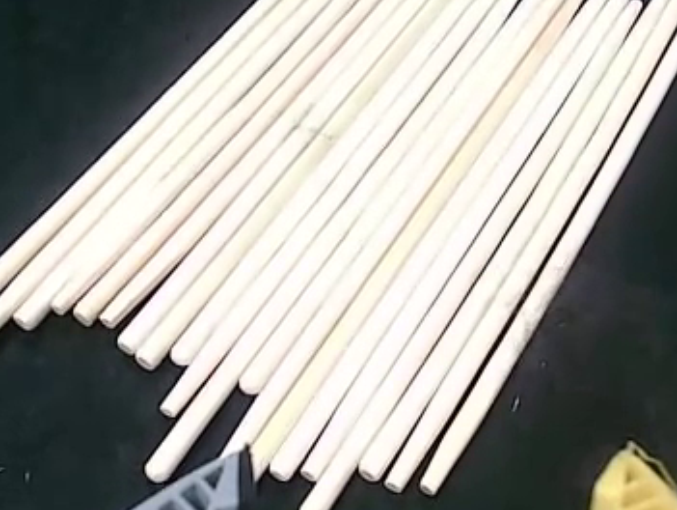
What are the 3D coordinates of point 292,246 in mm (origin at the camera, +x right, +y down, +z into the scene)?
(-12, -2, 218)

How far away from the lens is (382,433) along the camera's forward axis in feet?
0.648

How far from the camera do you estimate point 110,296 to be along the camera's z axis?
0.204 m

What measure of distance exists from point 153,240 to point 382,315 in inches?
2.32

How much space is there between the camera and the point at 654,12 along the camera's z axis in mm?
279

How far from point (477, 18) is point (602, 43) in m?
0.038

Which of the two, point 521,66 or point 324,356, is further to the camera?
point 521,66

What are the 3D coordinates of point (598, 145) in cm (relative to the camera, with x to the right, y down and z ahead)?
(7.2, -3.0, 24.9)

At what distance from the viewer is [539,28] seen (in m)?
0.269

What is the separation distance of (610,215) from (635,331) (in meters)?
0.034

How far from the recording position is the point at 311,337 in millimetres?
206

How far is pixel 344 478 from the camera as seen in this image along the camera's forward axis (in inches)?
7.51

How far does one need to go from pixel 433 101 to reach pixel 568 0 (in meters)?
0.062

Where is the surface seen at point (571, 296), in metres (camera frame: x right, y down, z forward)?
(0.059, 0.011, 0.225)

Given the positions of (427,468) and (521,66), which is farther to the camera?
(521,66)

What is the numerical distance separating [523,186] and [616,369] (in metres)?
0.054

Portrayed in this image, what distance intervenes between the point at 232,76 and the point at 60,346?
0.090 metres

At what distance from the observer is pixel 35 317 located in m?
0.199

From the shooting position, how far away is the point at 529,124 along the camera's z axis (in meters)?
0.249

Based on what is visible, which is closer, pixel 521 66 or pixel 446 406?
pixel 446 406

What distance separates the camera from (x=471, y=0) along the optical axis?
0.886 feet
